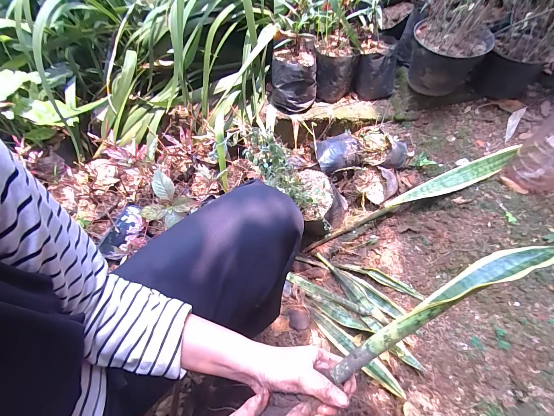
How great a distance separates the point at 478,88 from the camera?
2.424ft

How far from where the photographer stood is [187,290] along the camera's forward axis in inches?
13.17

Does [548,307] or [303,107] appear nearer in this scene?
[548,307]

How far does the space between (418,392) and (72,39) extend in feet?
4.30

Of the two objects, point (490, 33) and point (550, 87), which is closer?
point (490, 33)

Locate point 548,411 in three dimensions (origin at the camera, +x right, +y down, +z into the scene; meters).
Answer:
(0.454, 0.340, 0.456)

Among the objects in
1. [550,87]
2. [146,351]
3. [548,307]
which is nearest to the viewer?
[146,351]

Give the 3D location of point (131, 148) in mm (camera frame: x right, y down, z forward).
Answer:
(-356, -144, 666)

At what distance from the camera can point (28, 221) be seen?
0.20 m

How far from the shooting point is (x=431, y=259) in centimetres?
66.3

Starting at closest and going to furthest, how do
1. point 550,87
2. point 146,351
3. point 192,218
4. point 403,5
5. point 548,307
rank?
point 146,351 → point 192,218 → point 548,307 → point 550,87 → point 403,5

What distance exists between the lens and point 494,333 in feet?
1.80

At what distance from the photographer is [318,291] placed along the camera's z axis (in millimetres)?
715

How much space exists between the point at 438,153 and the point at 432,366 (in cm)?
50.9

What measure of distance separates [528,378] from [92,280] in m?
0.72

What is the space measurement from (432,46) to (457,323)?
0.64m

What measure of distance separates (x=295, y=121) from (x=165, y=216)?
504 millimetres

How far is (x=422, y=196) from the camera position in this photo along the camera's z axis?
26.74 inches

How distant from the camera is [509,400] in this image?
49.2 centimetres

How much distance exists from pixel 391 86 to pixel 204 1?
1.944 ft

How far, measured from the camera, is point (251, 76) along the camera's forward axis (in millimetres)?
788

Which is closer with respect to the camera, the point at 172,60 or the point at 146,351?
the point at 146,351

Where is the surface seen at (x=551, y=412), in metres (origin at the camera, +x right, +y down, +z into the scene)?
(0.457, 0.340, 0.455)
